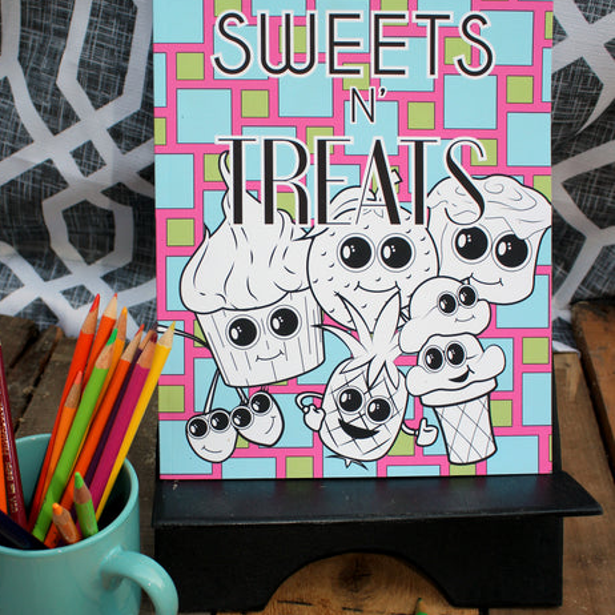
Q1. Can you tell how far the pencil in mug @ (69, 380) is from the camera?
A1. 26.5 inches.

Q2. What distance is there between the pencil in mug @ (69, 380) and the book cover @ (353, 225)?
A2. 6.6 inches.

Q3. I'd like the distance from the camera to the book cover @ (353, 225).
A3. 27.8 inches.

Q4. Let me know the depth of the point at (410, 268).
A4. 27.8 inches.

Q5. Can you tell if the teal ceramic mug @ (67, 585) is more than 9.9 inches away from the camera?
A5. Yes.

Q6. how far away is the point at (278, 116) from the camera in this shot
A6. 27.9 inches.

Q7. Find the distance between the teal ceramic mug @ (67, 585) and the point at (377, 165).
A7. 10.6 inches.

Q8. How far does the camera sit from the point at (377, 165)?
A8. 27.9 inches.

